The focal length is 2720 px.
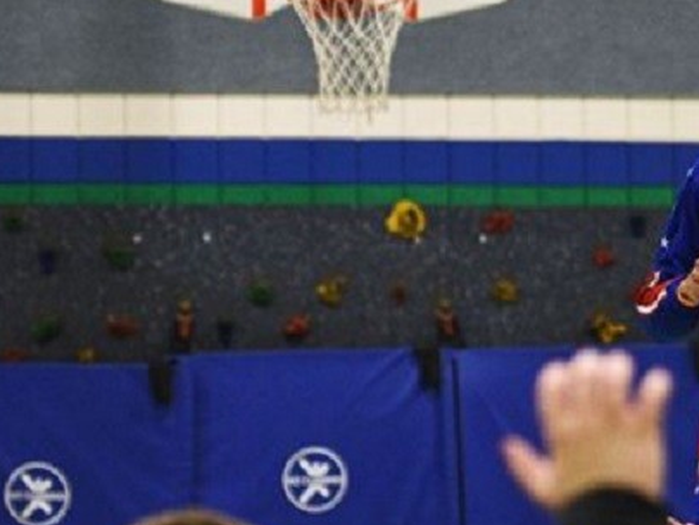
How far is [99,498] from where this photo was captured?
12.8 m

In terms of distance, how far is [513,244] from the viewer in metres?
13.5

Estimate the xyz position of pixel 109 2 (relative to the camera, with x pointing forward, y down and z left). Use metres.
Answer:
(13.37, -1.27, 1.17)

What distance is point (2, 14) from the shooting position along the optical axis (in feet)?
43.8

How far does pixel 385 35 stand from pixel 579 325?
185 centimetres

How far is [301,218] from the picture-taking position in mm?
13358

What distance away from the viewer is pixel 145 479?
12828 mm

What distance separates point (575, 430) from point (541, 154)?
1084 centimetres

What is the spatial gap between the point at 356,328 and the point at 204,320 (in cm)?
75

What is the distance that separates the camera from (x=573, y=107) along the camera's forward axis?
44.7ft

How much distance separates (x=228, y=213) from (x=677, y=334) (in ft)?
18.8

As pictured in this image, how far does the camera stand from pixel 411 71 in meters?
13.6

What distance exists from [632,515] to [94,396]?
1016 cm

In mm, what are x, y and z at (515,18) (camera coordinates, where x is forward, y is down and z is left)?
(13662, -1228, -833)

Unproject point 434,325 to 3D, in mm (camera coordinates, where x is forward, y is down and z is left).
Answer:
(13373, 310, -417)

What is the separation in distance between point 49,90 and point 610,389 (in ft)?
35.3

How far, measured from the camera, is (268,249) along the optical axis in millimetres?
13322

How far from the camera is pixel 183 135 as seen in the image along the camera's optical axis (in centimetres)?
1332
